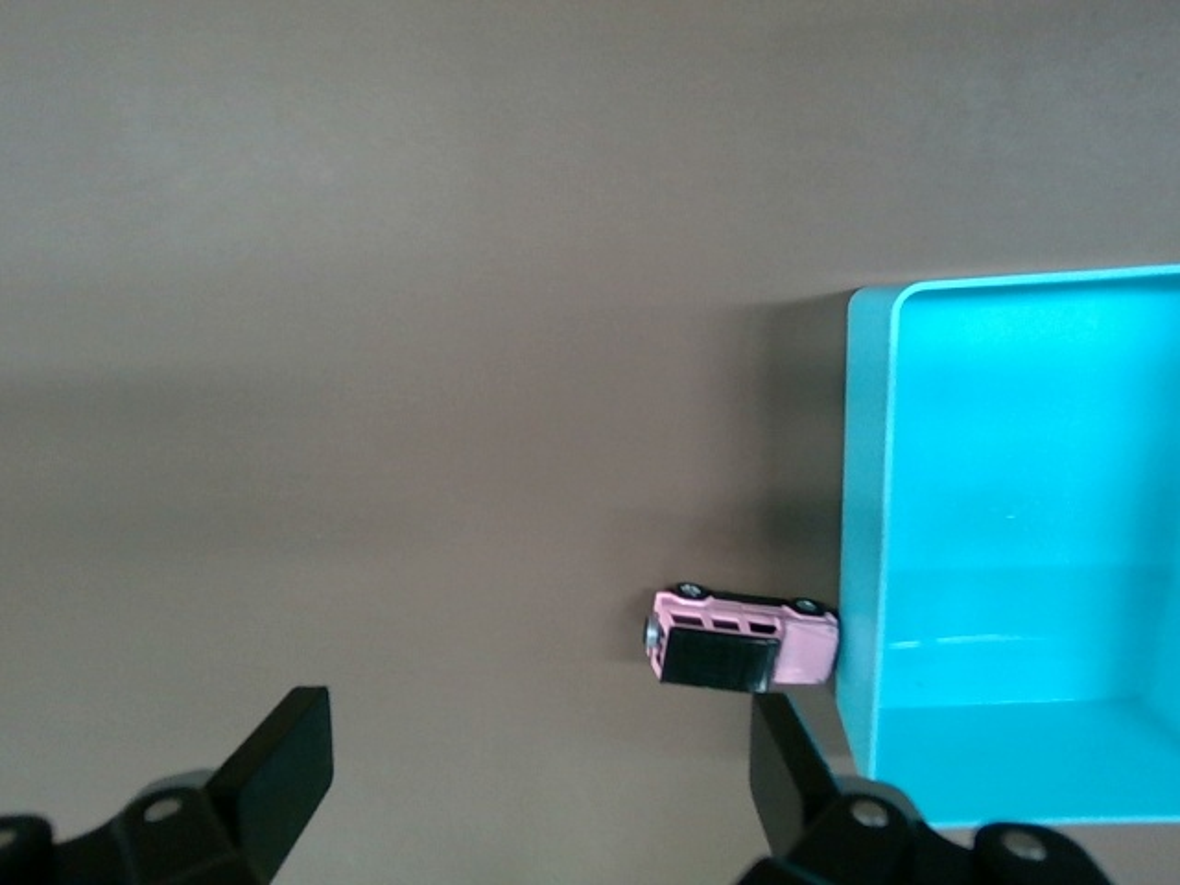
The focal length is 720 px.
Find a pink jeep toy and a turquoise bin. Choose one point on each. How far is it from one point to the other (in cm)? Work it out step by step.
Pink jeep toy: pixel (707, 637), depth ≈ 40.4 cm
Turquoise bin: pixel (1009, 672), depth ≈ 44.3 cm
Offset in the image plane ≈ 19.9 cm
Depth offset = 44.3 − 40.4 = 3.9 cm
Distance = √(offset in the image plane² + depth offset²) = √(19.9² + 3.9²) = 20.3 cm
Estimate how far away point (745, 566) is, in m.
0.421
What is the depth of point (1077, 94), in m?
0.343
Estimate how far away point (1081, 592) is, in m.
0.428
